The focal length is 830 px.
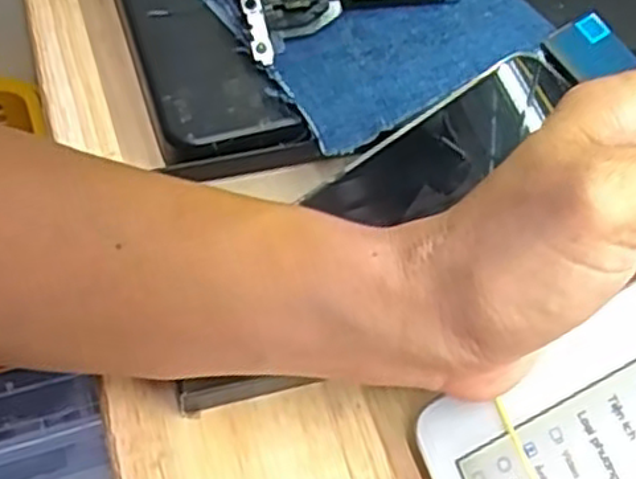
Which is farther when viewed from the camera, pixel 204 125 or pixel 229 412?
pixel 204 125

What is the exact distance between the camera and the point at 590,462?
24.0 centimetres

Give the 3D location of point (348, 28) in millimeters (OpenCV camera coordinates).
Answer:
(13, -93, 359)

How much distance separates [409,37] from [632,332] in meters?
0.174

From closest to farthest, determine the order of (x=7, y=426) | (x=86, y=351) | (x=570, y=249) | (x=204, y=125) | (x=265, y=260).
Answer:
(x=570, y=249) < (x=265, y=260) < (x=86, y=351) < (x=204, y=125) < (x=7, y=426)

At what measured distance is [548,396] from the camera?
25.2 cm

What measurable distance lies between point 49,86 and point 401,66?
157 millimetres

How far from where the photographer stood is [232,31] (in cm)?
36.1

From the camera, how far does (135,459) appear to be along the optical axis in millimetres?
278

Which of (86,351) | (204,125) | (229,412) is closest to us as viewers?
(86,351)

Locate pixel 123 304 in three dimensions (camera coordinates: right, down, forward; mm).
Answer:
(-57, 19, 246)

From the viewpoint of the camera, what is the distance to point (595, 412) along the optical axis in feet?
0.794

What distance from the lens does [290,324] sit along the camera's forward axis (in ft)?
0.776

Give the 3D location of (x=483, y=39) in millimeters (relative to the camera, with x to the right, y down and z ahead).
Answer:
(73, -89, 361)

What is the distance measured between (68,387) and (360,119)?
638mm

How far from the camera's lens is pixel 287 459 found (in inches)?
11.02

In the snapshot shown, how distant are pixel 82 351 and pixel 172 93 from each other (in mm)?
124

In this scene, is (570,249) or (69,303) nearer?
(570,249)

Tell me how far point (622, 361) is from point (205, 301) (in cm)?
12.2

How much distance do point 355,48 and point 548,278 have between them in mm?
181

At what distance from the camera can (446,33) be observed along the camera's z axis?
0.362 meters

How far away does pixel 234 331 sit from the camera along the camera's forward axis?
0.790 ft

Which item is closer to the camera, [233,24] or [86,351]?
[86,351]
